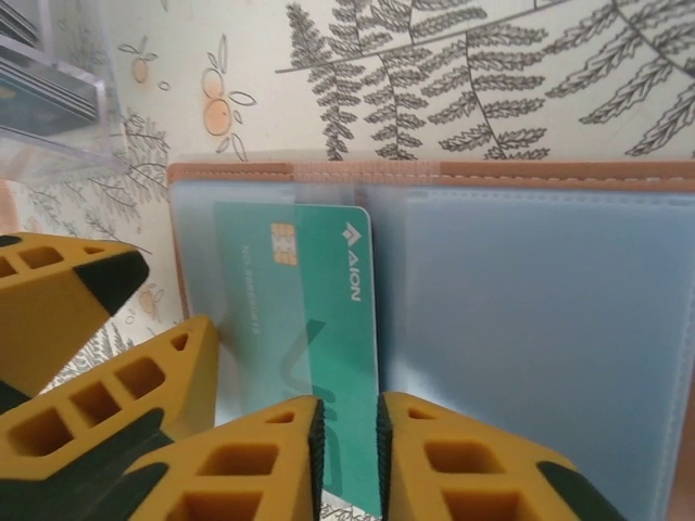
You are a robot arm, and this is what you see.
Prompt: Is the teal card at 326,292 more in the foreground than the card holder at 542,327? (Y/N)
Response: N

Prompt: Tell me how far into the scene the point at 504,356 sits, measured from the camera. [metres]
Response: 0.09 m

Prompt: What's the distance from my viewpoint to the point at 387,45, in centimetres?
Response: 10 cm

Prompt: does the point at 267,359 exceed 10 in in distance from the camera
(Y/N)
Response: N

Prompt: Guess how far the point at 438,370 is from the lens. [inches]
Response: 4 in

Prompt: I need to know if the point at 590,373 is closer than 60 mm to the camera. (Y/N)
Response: N

